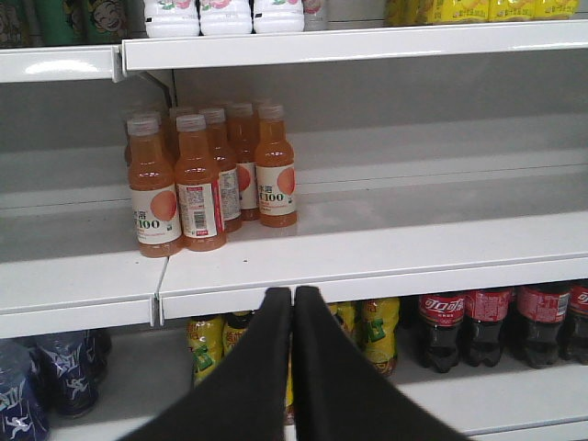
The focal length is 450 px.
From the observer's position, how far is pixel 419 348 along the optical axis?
86.4 cm

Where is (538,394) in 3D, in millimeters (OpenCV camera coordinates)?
(426, 322, 788)

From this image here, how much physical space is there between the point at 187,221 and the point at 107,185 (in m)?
0.284

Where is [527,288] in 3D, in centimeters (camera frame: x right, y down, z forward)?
(41.7, 14.2, 80.8)

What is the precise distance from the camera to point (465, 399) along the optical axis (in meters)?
0.786

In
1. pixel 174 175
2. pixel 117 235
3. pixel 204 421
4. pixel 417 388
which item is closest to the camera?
pixel 204 421

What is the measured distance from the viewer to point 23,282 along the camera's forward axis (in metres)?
0.619

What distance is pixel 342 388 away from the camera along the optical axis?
2.84 inches

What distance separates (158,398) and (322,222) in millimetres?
432

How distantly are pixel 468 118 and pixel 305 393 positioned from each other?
92.2 cm

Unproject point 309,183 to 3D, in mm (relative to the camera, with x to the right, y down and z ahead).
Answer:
(35, -49, 919)

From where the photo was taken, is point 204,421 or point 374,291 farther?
point 374,291

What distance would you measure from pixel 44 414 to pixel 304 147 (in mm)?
636

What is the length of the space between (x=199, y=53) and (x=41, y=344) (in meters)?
0.536

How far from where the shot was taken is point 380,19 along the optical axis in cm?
82.1

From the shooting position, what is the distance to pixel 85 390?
2.582 ft

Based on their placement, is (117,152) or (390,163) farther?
(390,163)

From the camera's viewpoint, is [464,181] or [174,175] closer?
[174,175]

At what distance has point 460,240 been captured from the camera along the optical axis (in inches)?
26.98

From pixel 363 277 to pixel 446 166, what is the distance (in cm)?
44.1

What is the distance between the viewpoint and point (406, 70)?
2.818ft

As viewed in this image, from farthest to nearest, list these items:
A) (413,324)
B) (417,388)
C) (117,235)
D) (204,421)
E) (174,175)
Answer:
(413,324) > (417,388) > (117,235) > (174,175) > (204,421)

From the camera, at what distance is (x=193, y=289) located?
1.920 ft
